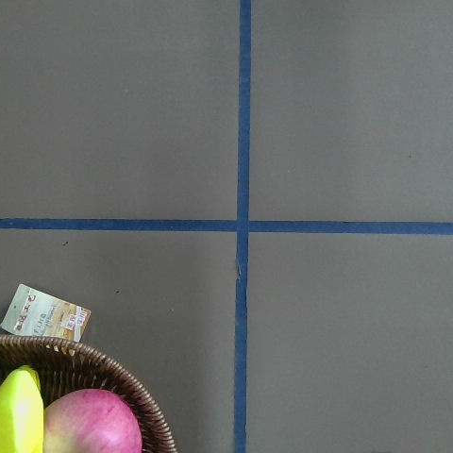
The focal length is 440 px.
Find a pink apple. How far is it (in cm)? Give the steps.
Position in the image: (90, 420)
Edges: (44, 420), (137, 420)
Apparent size = 137 - 44 = 93 px
Actual size ≈ 6.7 cm
Distance = focal length * actual size / apparent size = 440 * 6.7 / 93 = 31.7 cm
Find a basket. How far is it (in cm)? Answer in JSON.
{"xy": [69, 365], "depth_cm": 36.8}
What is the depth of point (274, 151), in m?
0.382
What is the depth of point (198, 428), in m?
0.372
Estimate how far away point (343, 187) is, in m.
0.374
